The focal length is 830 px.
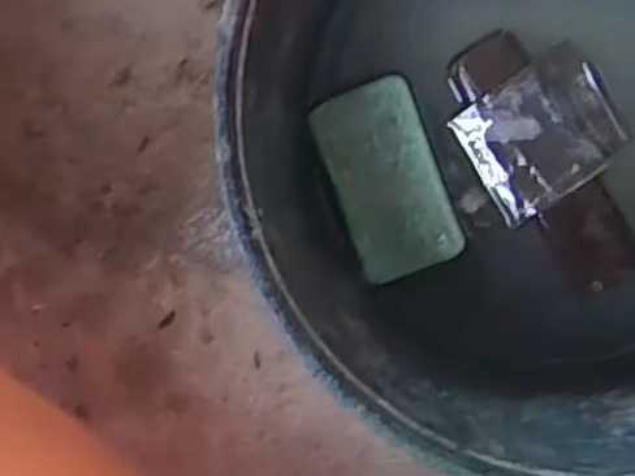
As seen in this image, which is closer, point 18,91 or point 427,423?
point 427,423

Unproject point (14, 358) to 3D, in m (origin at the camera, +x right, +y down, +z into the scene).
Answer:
(-0.250, 0.099, 0.683)

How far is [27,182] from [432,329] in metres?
0.362

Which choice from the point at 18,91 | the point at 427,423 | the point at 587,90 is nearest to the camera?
the point at 427,423

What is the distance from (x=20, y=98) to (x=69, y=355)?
21.0cm

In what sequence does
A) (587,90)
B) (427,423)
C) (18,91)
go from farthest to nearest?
(18,91)
(587,90)
(427,423)

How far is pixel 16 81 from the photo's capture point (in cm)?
64.9

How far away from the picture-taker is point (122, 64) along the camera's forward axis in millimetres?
652

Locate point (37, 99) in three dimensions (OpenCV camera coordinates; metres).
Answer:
(-0.221, -0.109, 0.652)

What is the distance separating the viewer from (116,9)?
64.8 centimetres

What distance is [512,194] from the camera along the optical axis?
461mm

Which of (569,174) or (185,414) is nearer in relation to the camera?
(569,174)

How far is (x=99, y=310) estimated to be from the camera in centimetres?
67.0

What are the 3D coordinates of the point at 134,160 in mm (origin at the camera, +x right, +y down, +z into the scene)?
(-146, -62, 662)

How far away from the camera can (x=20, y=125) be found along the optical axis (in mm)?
654

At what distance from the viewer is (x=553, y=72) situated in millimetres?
447

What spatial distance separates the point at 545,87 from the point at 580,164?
4.7 centimetres

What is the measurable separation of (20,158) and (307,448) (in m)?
0.325

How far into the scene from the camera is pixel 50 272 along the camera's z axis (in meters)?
0.667

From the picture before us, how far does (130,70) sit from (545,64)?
0.341 metres

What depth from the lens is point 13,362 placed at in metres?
0.683

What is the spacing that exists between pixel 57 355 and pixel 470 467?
1.459 feet

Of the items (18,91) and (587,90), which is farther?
(18,91)
